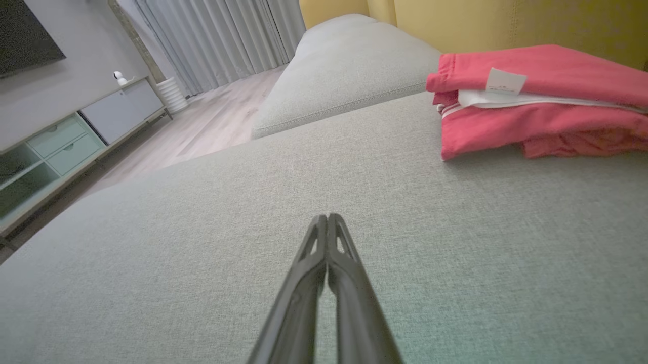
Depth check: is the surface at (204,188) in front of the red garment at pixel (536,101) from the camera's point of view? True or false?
False.
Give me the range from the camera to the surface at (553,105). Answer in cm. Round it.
The surface at (553,105) sits about 18 cm away.
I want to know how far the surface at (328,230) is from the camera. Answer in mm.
Depth: 90 mm.
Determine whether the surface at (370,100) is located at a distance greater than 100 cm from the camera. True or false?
False.
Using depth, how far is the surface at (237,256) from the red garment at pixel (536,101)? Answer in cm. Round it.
About 28 cm.
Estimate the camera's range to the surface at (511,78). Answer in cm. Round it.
Depth: 18 cm.
